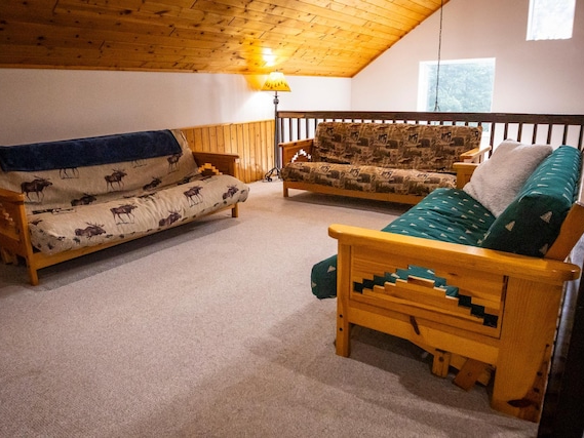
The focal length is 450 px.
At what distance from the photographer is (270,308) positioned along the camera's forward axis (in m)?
2.42

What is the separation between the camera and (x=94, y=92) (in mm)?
3864

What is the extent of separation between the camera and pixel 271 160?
608 centimetres

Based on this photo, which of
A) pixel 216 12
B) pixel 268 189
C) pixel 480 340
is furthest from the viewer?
pixel 268 189

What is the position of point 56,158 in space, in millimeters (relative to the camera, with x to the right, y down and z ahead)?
(-1754, -452, 3328)

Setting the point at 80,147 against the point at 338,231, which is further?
the point at 80,147

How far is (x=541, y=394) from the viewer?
1574 millimetres

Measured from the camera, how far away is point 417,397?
172cm

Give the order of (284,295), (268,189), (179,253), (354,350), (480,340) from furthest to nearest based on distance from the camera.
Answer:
(268,189)
(179,253)
(284,295)
(354,350)
(480,340)

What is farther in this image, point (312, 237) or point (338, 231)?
point (312, 237)

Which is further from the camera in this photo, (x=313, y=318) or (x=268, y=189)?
(x=268, y=189)

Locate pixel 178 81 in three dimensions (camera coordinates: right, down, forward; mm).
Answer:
(-1167, -1407, 4605)

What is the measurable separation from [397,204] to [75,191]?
114 inches

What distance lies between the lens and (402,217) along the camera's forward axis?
2.42 metres

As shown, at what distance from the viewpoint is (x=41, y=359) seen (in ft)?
6.53

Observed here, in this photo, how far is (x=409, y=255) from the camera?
64.6 inches

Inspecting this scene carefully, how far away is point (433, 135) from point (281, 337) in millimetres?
2966

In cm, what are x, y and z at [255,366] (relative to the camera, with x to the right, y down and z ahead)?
(-16, 62, 191)

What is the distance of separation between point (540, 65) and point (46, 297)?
6.30m

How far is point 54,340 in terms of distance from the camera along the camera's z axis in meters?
2.15

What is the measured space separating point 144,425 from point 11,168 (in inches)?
90.9

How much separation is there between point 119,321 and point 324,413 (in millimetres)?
1224

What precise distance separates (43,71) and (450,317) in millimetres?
3464
